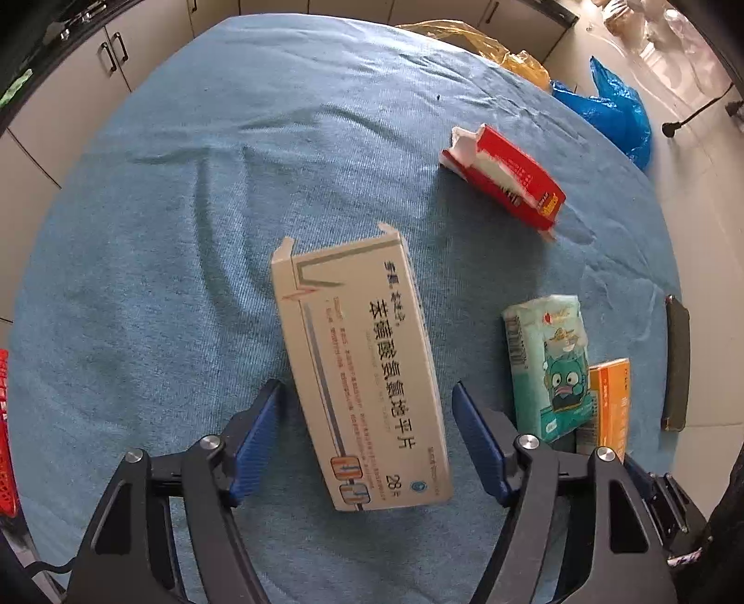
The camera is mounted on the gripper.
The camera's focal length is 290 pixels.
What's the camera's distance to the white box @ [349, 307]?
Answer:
97 mm
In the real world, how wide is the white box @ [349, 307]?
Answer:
48 mm
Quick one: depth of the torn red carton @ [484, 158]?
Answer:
136 mm
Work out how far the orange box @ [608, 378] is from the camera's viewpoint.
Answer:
129 mm
